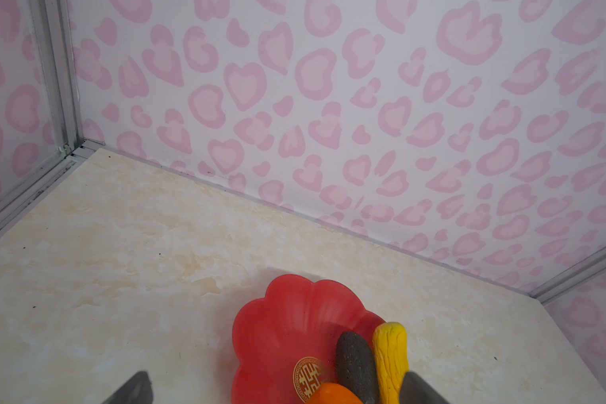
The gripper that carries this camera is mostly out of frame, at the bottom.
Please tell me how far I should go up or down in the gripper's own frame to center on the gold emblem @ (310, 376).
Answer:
22.9 cm down
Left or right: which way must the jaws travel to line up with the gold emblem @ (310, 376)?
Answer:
right
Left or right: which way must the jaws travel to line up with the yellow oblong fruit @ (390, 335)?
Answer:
right
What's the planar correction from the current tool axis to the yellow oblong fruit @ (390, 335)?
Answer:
15.5 cm right / 17.7 cm down
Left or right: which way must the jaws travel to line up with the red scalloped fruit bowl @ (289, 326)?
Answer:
right
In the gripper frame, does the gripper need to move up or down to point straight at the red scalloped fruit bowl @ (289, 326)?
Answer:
down
